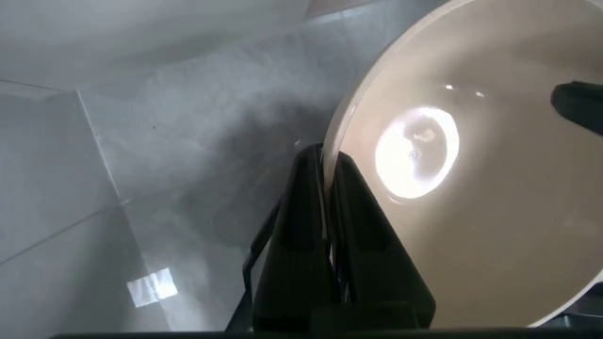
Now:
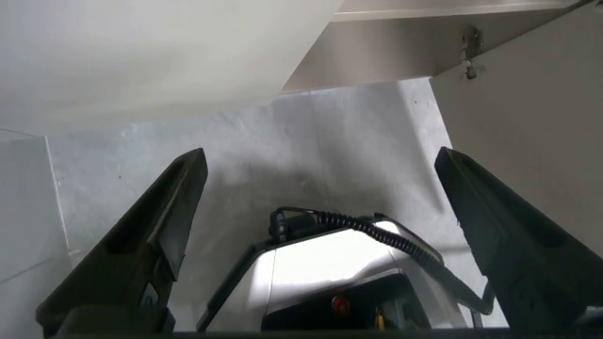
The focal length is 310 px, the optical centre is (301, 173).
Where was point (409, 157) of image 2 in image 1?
hidden
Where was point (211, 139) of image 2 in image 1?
[239, 80]
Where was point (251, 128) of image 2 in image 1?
[280, 63]
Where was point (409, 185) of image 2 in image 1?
hidden
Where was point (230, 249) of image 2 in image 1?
[270, 192]
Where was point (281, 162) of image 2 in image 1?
[315, 98]
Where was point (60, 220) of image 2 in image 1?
[107, 173]
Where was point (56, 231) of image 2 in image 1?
[104, 183]
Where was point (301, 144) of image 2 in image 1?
[336, 76]
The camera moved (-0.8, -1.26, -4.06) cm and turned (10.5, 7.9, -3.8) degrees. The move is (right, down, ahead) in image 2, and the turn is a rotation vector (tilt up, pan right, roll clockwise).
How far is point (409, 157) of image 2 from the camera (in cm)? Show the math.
Same point in image 1: hidden, so can't triangulate
Depth ≈ 81.5 cm
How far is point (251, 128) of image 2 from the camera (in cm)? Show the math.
Same point in image 1: (280, 63)
Lens distortion: small
Without the rotation = (280, 63) rotated by (-10.5, -7.9, 3.8) degrees = (244, 120)
Disparity in y = 120 - 128 = -8 px, too small to triangulate
Depth ≈ 69.9 cm
